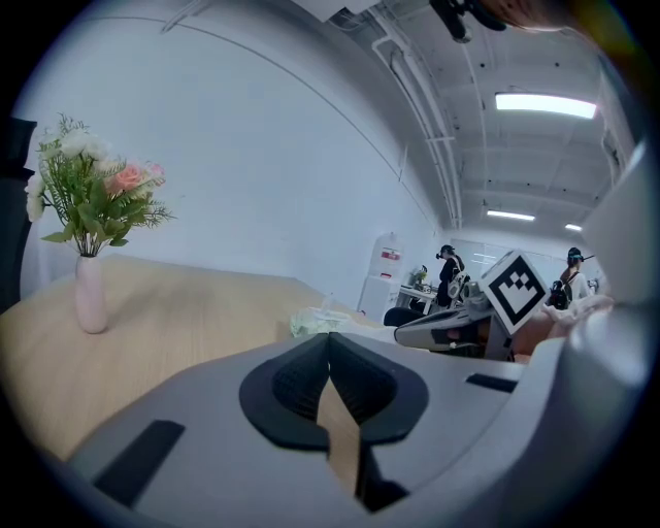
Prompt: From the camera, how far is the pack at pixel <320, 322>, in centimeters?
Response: 31.9 centimeters

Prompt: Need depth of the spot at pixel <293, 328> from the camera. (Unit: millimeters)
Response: 332 millimeters

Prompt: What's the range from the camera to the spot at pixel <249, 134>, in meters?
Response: 0.650 meters

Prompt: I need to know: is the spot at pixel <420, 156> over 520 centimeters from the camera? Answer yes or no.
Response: no

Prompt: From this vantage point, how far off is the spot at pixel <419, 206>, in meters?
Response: 2.340 meters

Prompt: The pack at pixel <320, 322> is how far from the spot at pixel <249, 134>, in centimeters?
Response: 97.2 centimeters

